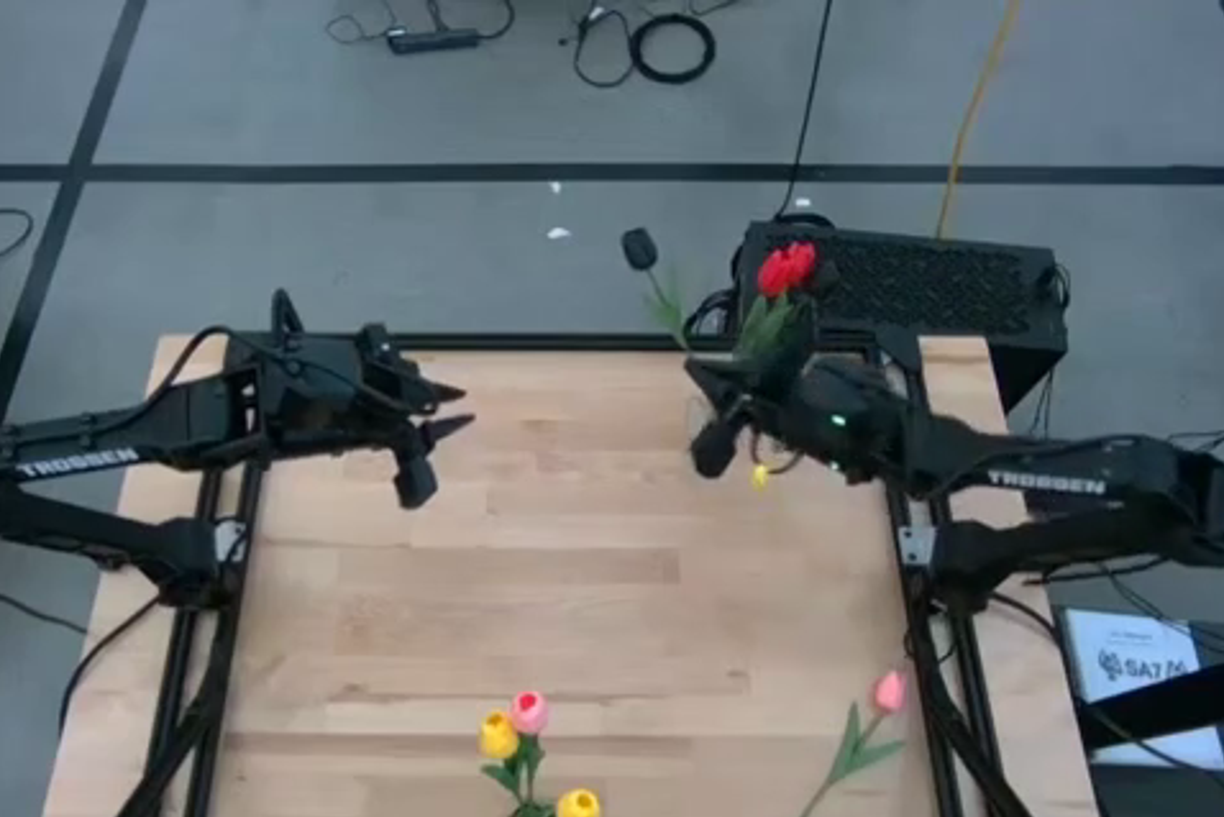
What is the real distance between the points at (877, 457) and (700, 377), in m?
0.206
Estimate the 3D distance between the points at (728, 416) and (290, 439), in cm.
42.5
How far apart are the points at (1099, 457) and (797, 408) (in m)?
0.255
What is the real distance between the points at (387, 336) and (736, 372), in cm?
35.5
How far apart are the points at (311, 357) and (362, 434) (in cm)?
11.0
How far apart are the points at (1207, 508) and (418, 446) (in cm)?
69.1
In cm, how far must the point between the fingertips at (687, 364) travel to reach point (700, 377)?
3.0
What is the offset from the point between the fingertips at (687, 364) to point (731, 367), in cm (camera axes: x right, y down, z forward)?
4.1, 0.6, -3.1
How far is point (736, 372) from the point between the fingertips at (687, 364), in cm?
6.1
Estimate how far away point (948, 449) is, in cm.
74.3
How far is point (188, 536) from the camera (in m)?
0.906
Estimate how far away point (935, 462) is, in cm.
74.0
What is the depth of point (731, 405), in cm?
83.1
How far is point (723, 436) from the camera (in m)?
0.800
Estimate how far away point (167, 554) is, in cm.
88.8
